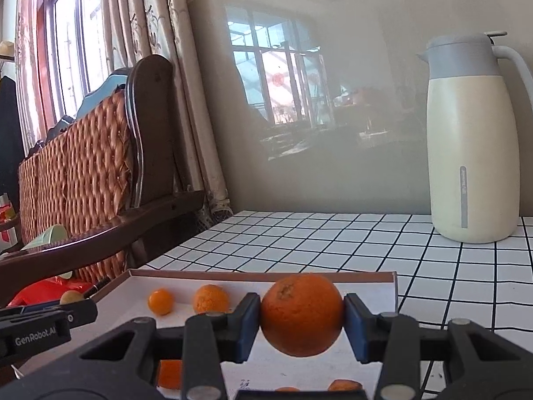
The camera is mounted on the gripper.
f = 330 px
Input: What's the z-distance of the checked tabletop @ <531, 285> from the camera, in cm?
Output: about 28 cm
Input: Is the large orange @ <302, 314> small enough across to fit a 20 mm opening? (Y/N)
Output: N
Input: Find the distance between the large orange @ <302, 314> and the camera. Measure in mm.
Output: about 115 mm
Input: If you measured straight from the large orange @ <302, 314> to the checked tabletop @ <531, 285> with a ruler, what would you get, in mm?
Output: about 295 mm
